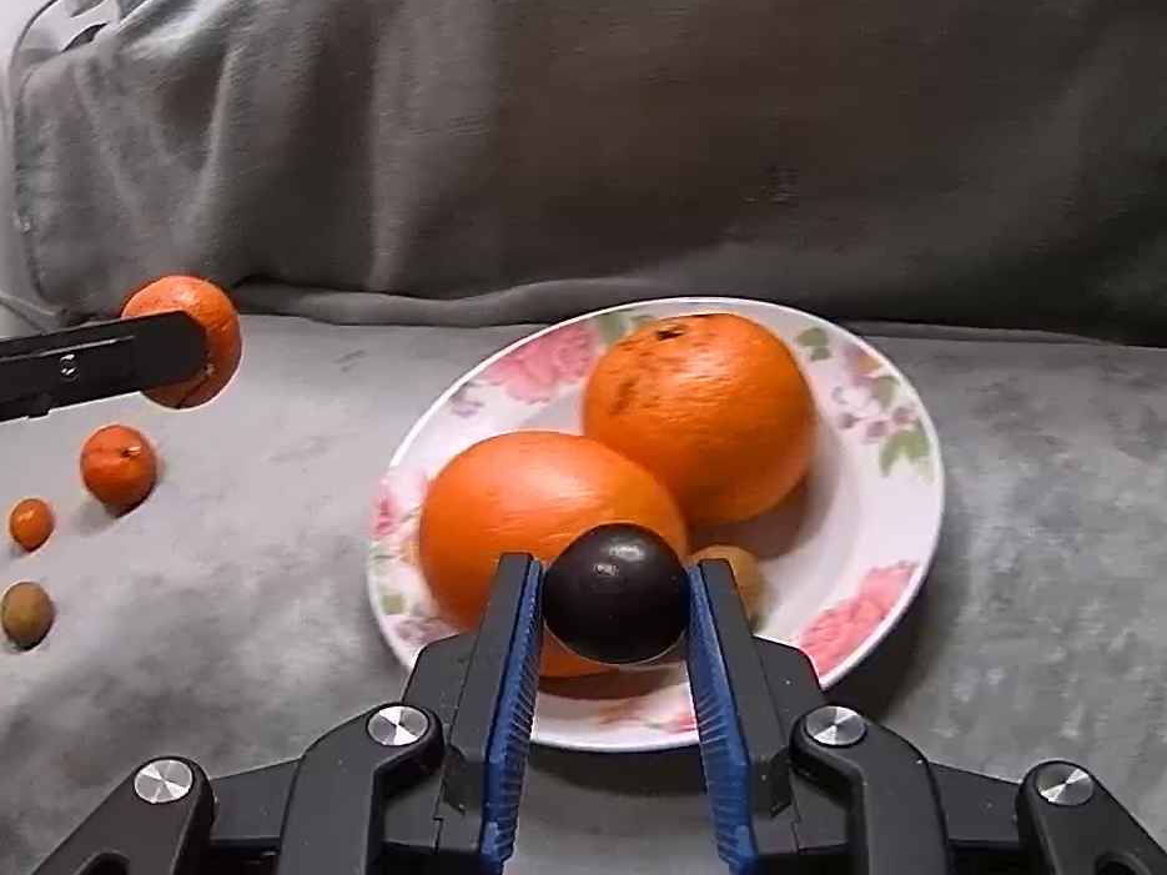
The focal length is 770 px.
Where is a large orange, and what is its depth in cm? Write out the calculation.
Position in the image: (519, 489)
Edge pixels: (419, 553), (648, 474)
Apparent size = sqrt((648 - 419)^2 + (553 - 474)^2) = 242 px
Physical size ≈ 6.4 cm
Depth = focal length * physical size / apparent size = 770 * 6.4 / 242 = 20.4 cm
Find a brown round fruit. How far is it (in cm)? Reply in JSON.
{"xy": [26, 613], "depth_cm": 26.3}
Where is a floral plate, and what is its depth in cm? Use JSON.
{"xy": [845, 552], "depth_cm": 21.4}
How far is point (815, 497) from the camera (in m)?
0.239
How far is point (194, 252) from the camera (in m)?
0.411
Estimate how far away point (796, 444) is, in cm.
22.3
